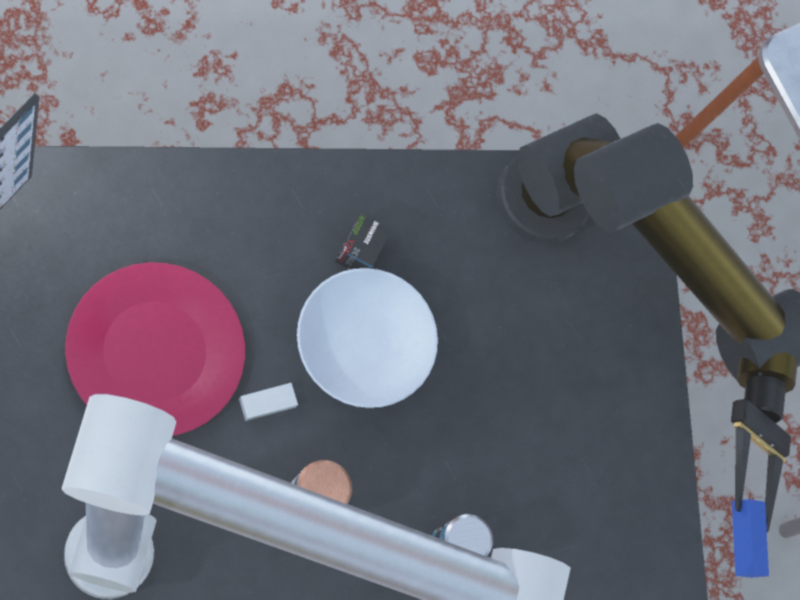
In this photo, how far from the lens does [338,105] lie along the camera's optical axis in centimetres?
358.9

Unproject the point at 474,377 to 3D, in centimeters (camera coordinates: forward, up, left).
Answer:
(283.2, -11.0, -10.6)

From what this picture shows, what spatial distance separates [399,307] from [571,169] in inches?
12.79

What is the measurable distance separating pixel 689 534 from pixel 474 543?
0.37m

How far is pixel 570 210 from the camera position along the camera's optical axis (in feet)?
9.47

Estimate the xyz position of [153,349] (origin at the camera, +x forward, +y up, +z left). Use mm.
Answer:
(2742, -68, 340)

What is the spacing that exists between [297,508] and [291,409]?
745mm

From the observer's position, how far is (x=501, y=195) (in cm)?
287.6

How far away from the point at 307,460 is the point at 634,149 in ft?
2.05

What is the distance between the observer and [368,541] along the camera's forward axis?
6.759 ft

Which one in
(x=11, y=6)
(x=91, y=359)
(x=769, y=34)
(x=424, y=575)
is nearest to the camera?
(x=424, y=575)

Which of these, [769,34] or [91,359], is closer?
[91,359]

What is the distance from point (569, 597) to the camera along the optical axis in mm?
2782

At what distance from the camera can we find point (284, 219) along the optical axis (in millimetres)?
2831

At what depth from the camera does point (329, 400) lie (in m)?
2.78

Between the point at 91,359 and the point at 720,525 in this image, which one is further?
the point at 720,525

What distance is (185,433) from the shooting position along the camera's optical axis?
272.7 cm
